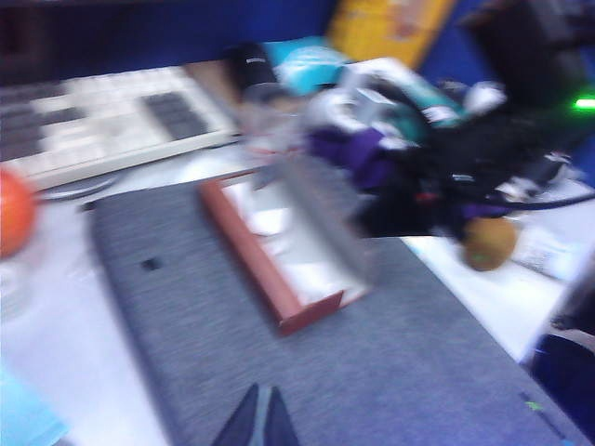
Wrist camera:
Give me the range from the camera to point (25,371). ~293 mm
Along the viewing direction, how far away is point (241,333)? ~327 mm
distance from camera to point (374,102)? ~563 mm
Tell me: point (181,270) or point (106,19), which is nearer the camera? point (181,270)
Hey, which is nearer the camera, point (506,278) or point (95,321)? point (95,321)
